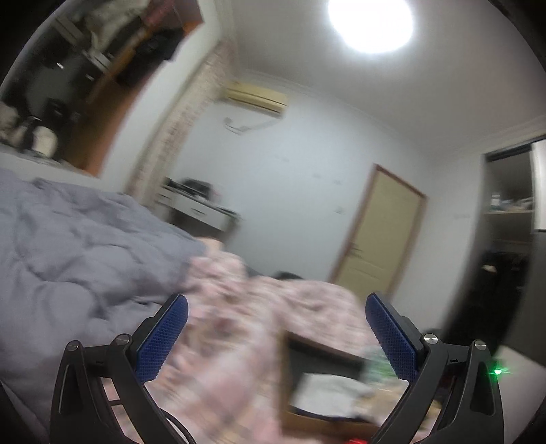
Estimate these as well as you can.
Q1. Estimate how far the spot at pixel (115,168) lies from the spot at pixel (333,55) in the physical scene. Measure in meters.
A1. 2.40 m

Q2. How far back from the lens is the spot at pixel (258,96) in meters?
A2. 2.15 m

Q3. What's the depth of the spot at pixel (347,253) in this frame in meters?
A3. 2.40 m

Q4. Could you check which is nearer to the camera, the spot at pixel (361,271) or the spot at pixel (148,241)?
A4. the spot at pixel (148,241)

Q5. How far into the scene is the spot at pixel (447,202), counting from the camera in meters?
A5. 1.94 m

Q6. Work out how far the spot at pixel (115,168) is from the camera's viewpoint. Measure in meters.
A6. 1.30 m

